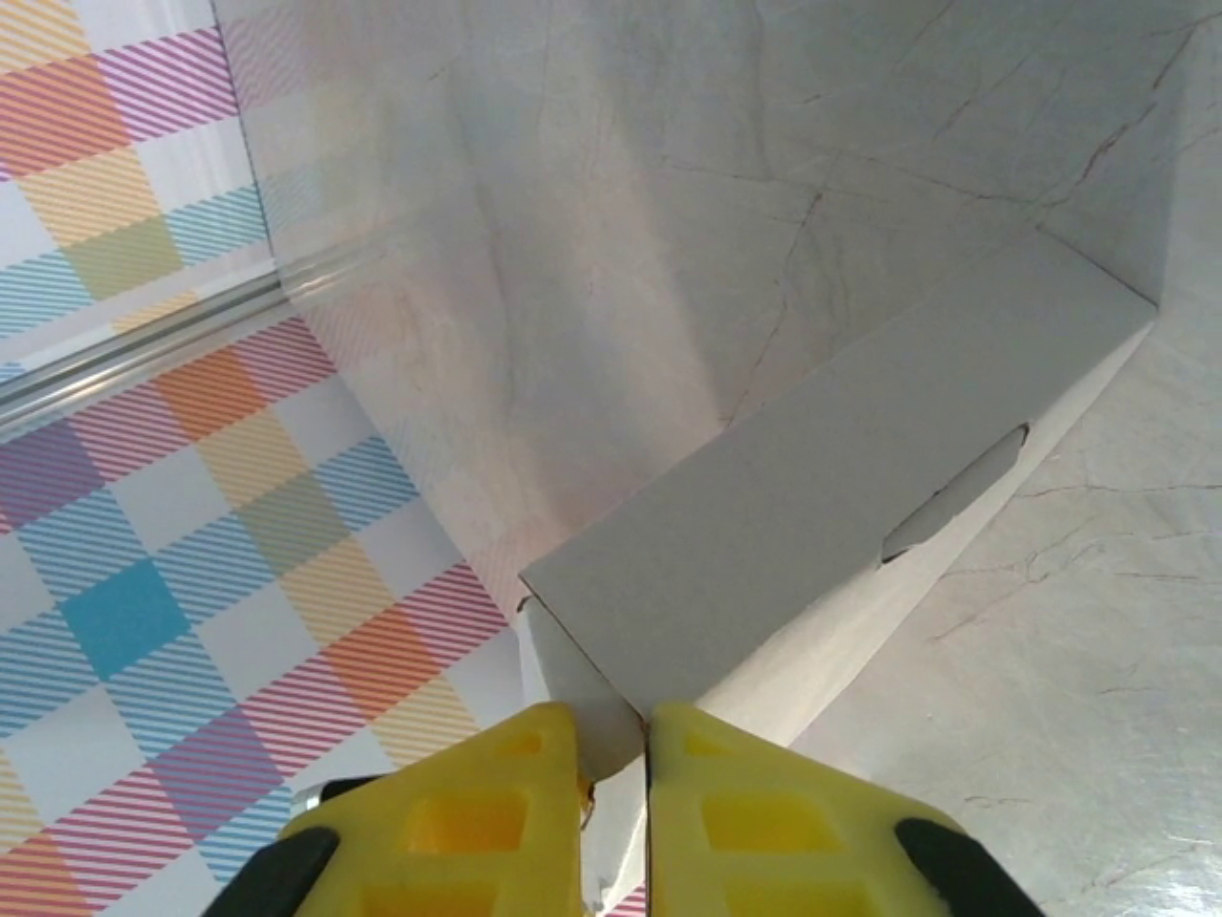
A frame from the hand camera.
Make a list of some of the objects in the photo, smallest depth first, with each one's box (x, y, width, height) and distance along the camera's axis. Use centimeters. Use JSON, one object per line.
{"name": "white cardboard box", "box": [521, 233, 634, 674], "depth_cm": 10.0}
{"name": "colorful checkered tablecloth", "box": [0, 0, 271, 378], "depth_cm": 63.7}
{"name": "colorful checkered tablecloth", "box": [0, 317, 521, 598], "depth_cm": 75.0}

